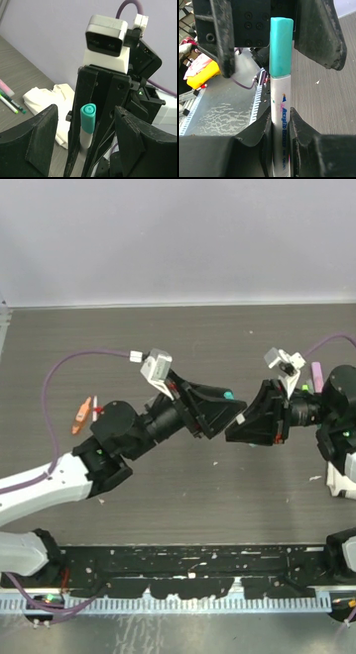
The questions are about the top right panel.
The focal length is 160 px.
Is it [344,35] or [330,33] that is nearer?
[330,33]

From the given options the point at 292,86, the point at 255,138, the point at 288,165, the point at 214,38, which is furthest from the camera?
the point at 292,86

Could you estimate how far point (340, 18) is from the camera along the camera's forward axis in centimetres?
63.1

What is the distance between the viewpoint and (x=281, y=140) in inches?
4.02

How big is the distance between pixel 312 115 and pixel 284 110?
0.355m

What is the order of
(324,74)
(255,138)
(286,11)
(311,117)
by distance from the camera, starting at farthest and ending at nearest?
(324,74), (311,117), (286,11), (255,138)

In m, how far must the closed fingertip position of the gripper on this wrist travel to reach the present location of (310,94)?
0.348

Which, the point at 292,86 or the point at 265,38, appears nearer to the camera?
the point at 265,38

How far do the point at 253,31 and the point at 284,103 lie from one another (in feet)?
0.265

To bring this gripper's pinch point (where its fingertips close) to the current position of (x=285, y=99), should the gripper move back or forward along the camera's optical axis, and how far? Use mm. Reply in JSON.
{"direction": "back", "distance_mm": 53}

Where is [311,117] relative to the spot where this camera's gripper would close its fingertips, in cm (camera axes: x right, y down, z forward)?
(11.0, 6.0, 27.7)

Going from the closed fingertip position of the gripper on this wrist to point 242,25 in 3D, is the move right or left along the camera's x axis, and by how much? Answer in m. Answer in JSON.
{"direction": "left", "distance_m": 0.033}

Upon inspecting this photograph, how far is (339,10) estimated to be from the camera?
664mm

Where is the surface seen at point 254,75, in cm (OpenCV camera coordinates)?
(-5.2, -5.4, 69.6)

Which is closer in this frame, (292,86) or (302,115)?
(302,115)

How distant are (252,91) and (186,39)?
410.0 centimetres

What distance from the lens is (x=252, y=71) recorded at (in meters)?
0.726

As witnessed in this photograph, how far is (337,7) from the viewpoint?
0.675m

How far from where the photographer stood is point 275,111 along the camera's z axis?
3.87 inches

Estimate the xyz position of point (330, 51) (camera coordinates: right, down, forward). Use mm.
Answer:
(36, -21, 89)

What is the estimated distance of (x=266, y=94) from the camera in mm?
575

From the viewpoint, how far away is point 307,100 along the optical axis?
18.52 inches

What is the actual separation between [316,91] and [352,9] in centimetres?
42.1

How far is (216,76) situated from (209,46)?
2.530 feet

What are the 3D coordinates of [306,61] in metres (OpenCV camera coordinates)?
(0.146, -0.101, 0.580)

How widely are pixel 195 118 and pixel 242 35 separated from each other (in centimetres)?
67.4

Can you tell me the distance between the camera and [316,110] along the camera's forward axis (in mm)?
431
